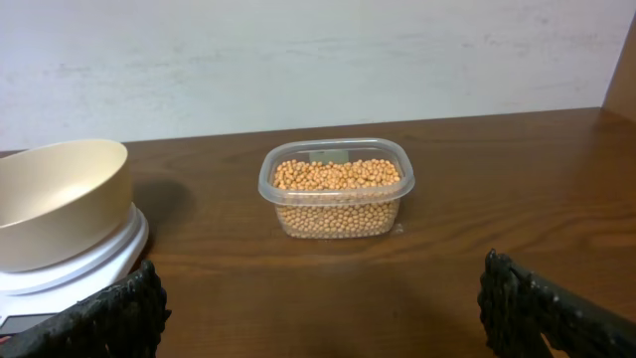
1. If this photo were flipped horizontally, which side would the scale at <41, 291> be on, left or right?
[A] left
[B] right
[B]
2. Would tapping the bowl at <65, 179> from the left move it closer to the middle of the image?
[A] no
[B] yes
[B]
